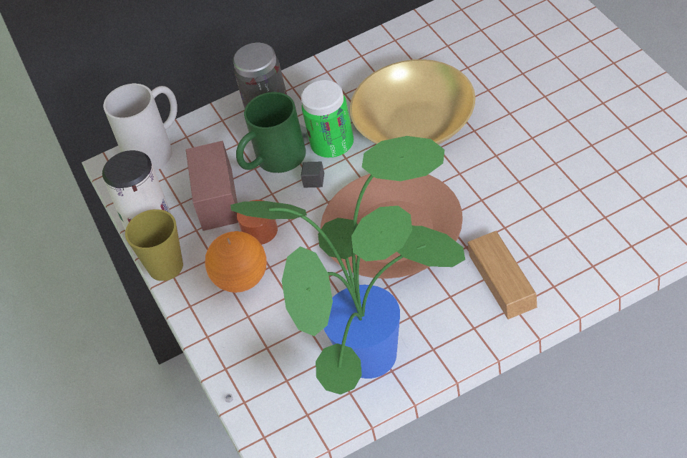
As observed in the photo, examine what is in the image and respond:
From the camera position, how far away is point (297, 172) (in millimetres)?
1827

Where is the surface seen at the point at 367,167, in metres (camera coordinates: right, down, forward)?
(0.024, -0.063, 1.330)

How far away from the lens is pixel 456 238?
1.678 meters

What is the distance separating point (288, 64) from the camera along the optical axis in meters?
2.201

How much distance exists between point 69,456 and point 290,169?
91.4 centimetres

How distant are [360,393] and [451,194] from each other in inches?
12.29

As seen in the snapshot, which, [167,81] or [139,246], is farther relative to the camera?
[167,81]

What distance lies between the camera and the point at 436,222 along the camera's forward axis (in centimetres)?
172.2

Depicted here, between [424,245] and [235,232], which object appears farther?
[235,232]

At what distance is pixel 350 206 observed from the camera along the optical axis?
1755 mm

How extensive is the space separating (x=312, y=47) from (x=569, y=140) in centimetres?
57.8

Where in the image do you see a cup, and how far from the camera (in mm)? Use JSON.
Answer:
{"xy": [156, 243], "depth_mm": 1746}

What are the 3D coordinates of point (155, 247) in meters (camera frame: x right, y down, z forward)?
(-0.239, 0.023, 1.669)

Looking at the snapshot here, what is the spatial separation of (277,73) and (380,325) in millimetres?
483

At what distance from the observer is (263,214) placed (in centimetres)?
137.4

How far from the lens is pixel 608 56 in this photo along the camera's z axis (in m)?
1.884

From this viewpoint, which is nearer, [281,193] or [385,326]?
[385,326]

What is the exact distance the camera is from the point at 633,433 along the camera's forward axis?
2308 millimetres
